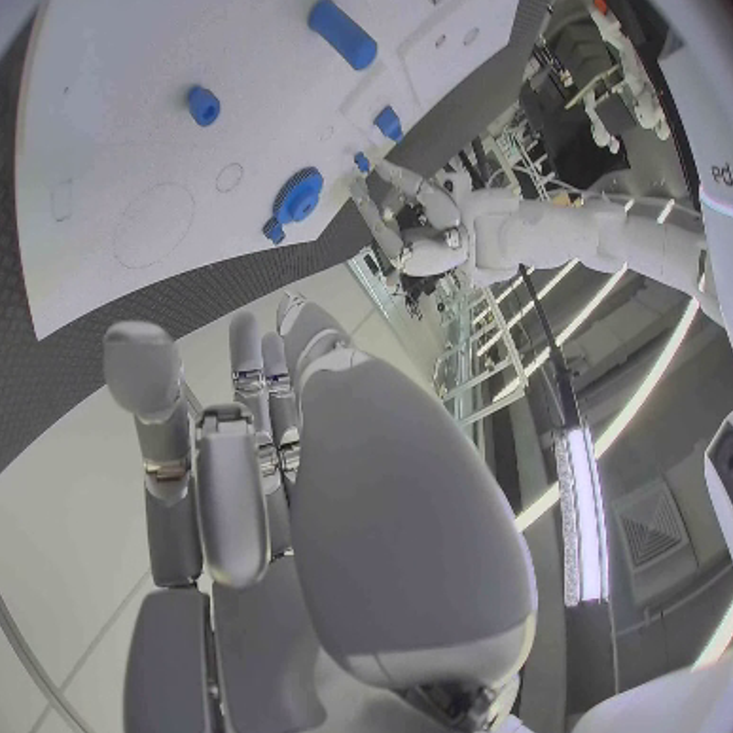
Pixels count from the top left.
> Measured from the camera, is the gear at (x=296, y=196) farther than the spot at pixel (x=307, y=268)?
no
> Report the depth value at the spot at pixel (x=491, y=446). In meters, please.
2.909 m
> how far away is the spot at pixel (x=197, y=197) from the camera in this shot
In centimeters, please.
14.7 cm
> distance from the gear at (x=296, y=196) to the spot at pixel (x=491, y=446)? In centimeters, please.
326.2 cm
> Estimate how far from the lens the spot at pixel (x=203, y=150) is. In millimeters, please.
120 mm
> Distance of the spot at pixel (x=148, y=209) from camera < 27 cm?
yes
